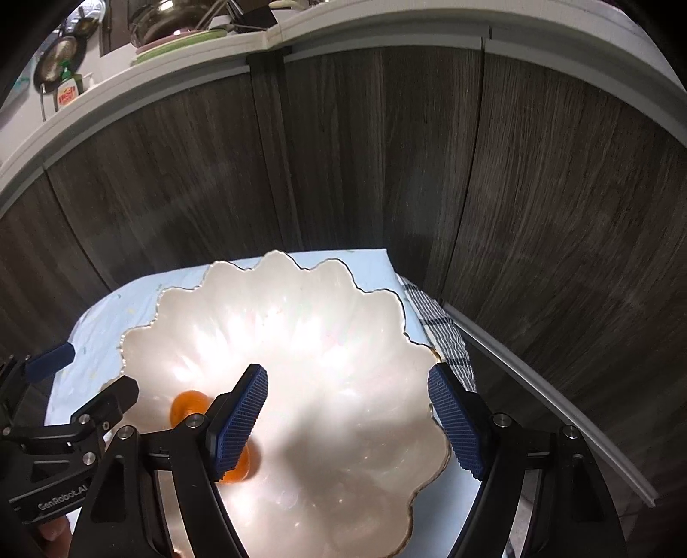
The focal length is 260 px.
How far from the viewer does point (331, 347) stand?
0.243 m

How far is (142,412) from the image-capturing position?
175 millimetres

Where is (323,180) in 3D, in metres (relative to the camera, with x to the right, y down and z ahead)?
(-0.041, -0.199, 0.430)

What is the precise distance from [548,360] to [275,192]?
565mm

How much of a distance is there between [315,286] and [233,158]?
35.0 cm

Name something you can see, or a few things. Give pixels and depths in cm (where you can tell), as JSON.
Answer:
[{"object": "soap bottle", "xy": [69, 88]}, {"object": "bowl", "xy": [301, 301], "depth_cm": 25.4}, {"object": "checked cloth", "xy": [447, 339], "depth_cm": 25.8}, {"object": "oranges", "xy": [189, 406], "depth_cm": 17.2}]

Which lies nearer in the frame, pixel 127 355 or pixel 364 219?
pixel 127 355

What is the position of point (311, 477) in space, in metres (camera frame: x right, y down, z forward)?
(-0.028, 0.144, 0.171)

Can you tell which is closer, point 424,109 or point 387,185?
point 424,109

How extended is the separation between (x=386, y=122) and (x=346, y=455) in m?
0.340

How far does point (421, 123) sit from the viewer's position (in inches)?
8.90

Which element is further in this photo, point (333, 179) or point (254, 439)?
point (333, 179)

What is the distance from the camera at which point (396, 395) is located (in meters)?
0.191

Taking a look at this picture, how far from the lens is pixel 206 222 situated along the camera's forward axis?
45.2 centimetres

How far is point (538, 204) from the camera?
0.177 metres

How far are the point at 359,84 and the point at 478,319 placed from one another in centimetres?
33.5

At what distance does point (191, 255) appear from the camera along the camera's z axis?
0.466 m

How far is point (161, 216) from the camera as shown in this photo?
0.379 meters
